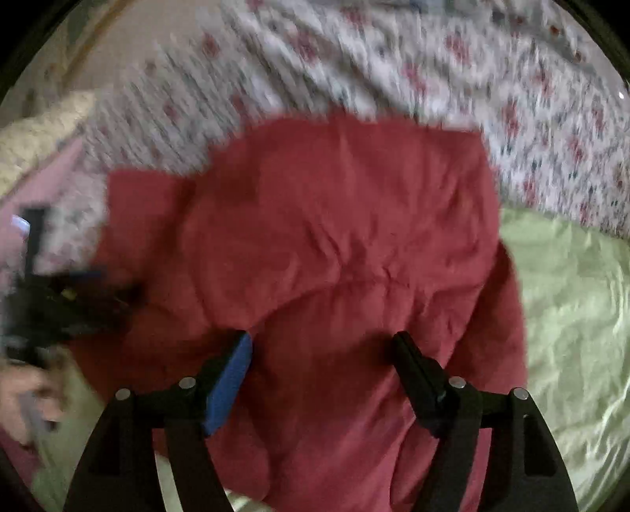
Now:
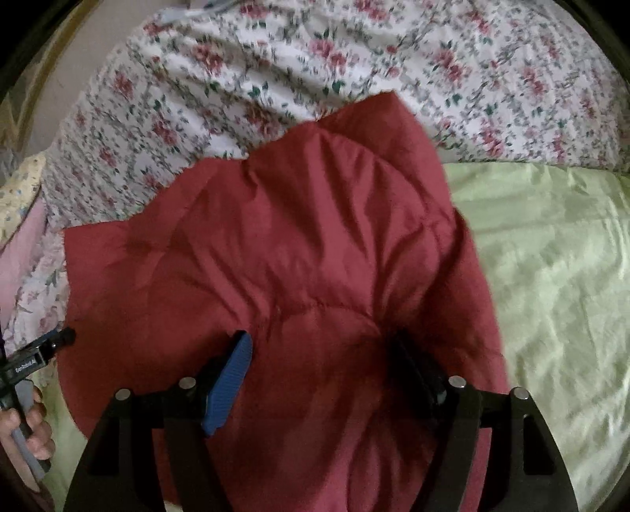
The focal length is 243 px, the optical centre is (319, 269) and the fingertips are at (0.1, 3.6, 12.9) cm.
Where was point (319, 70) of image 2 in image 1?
[405, 95]
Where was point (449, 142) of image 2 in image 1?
[497, 188]
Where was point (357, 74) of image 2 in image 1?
[435, 108]
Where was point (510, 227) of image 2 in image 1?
[530, 269]
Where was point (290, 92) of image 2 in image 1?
[374, 107]
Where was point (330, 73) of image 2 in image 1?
[413, 100]
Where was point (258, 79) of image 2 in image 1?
[349, 85]
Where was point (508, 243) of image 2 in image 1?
[527, 282]
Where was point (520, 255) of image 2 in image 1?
[535, 294]
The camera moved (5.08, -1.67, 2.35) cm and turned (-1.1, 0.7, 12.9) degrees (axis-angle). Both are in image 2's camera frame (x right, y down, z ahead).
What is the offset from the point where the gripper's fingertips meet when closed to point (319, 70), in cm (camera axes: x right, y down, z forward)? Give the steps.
Match in image 1: (405, 95)
Lens distortion: too large to triangulate
Depth ≈ 19.4 cm
Right of the camera ≈ 0.0 cm
Down from the camera ≈ -21.2 cm
From the fingertips = (right, down, depth) - fingertips = (0.0, -21.2, 19.4) - (0.1, 3.6, 12.9) = (-0.1, -24.8, 6.5) cm
If I closed now, would that point be between the fingertips? no
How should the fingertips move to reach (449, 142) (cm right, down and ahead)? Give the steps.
Match in image 1: (497, 188)
Lens distortion: too large to triangulate
Depth ≈ 23.1 cm
Right of the camera ≈ 15.6 cm
Down from the camera ≈ -15.1 cm
From the fingertips = (right, down, depth) - fingertips = (15.6, -15.1, 23.1) - (0.1, 3.6, 12.9) = (15.5, -18.7, 10.2) cm
If I closed now, would that point be between the fingertips? no
